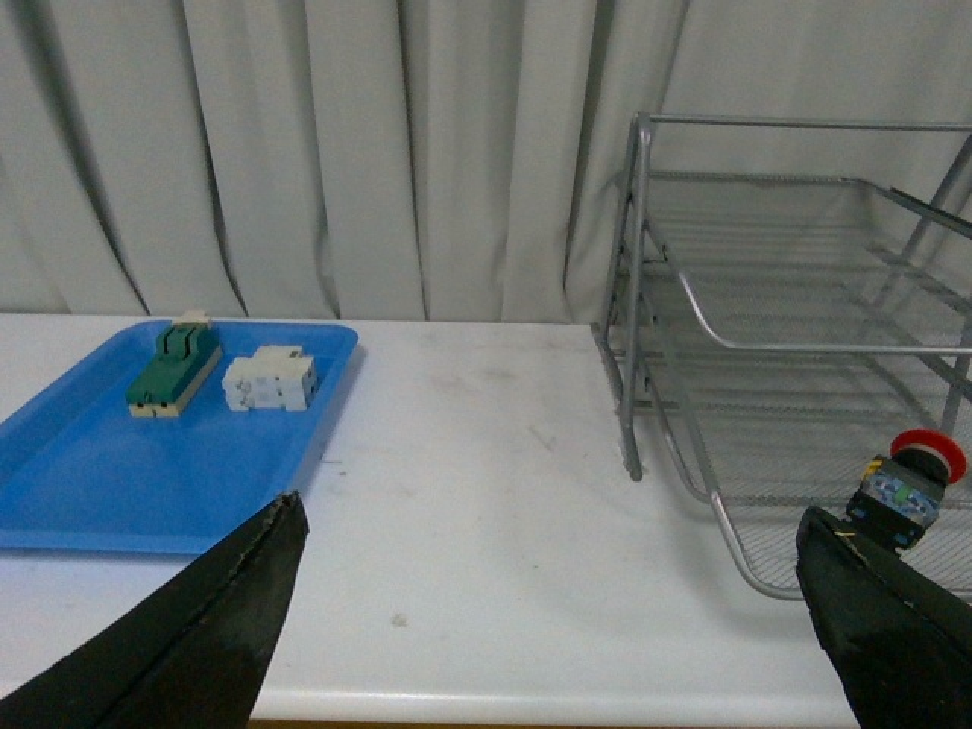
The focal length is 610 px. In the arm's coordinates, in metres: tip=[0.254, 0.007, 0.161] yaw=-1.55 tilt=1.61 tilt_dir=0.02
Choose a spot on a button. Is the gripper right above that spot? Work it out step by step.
Button: pixel (907, 495)
Where the gripper would land: below the image
Error right in the image ≈ 0.214 m
Error up in the image ≈ 0.166 m
Image right, in the arm's axes = (cos(yaw), sin(yaw)) = (cos(-1.55), sin(-1.55)) = (0.021, -1.000)
Image up, in the arm's axes = (-sin(yaw), cos(yaw)) = (1.000, 0.021)
Move = error right × image right + error up × image up = 0.214 × (0.021, -1.000) + 0.166 × (1.000, 0.021) = (0.170, -0.211) m
New position = tip + move = (0.254, 0.007) + (0.170, -0.211) = (0.424, -0.204) m
Distance to move = √(0.170² + (-0.211)²) = 0.271 m
Lined up (within 0.02 m)? 0.271 ≥ 0.02, so no
